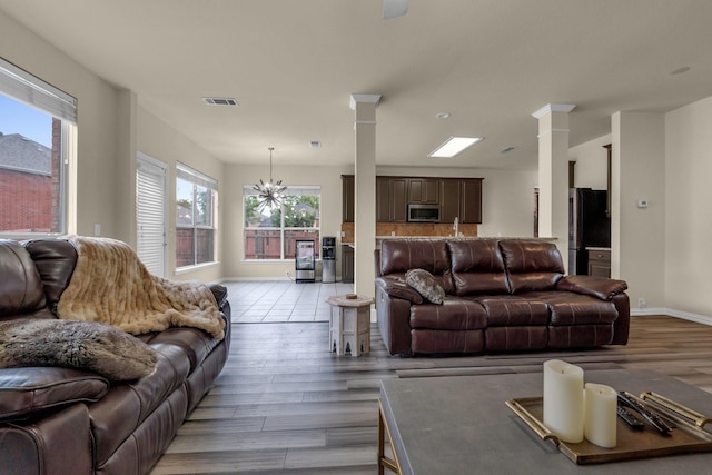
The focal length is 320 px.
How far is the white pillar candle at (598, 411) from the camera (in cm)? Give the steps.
Opposite edges: (601, 384), (600, 447)
Physical size: about 18.3 cm
Apparent size = sqrt((601 - 600)^2 + (447 - 384)^2) = 63 px
Distance from the camera = focal length * physical size / apparent size = 320 * 18.3 / 63 = 93.0 cm
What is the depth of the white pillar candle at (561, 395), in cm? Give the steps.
Opposite edges: (563, 360), (563, 441)
Physical size: about 24.2 cm
Apparent size = 441 - 360 = 81 px
Distance from the camera = focal length * physical size / apparent size = 320 * 24.2 / 81 = 95.6 cm
